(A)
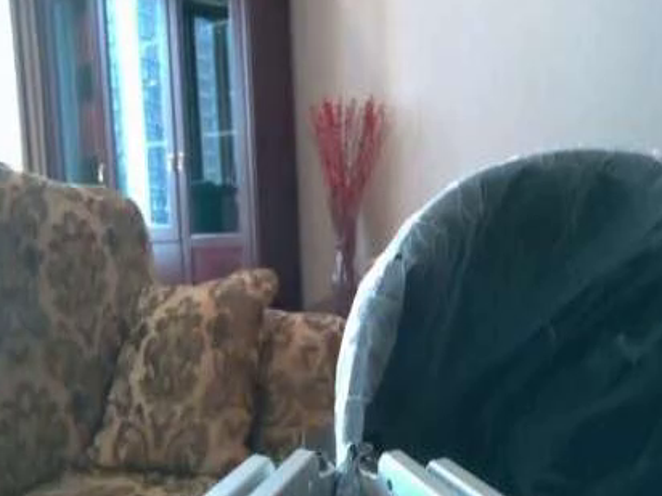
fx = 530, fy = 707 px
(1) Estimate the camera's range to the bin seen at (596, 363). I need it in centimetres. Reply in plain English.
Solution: About 25 centimeters.
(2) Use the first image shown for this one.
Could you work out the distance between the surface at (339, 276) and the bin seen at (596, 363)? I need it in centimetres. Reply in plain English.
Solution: My estimate is 233 centimeters.
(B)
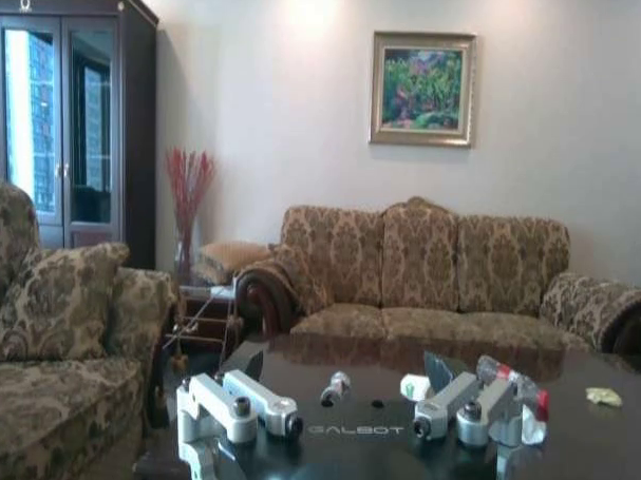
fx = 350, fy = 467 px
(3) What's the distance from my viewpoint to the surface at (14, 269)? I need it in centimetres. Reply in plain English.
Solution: Depth: 146 centimeters.
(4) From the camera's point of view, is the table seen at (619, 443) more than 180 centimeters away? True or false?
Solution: false
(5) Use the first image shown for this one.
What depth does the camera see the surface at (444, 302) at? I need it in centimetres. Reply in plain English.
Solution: I'd say 23 centimeters.
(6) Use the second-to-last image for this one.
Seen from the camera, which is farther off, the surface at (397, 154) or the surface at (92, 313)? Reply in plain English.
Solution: The surface at (397, 154), it's more distant.
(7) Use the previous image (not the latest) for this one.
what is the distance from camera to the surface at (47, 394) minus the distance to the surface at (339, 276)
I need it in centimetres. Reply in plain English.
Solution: That's about -139 centimeters.
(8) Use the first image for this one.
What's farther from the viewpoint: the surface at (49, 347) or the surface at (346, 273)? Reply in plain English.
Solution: The surface at (346, 273) is more distant.
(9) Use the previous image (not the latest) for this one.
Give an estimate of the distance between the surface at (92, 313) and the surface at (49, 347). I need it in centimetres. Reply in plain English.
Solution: About 14 centimeters apart.
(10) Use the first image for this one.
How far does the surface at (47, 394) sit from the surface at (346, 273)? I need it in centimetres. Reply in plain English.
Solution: They're about 156 centimeters apart.
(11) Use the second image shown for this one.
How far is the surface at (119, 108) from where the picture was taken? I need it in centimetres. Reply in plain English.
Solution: Approximately 256 centimeters.
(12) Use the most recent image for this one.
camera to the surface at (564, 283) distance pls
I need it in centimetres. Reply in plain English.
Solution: 220 centimeters, roughly.
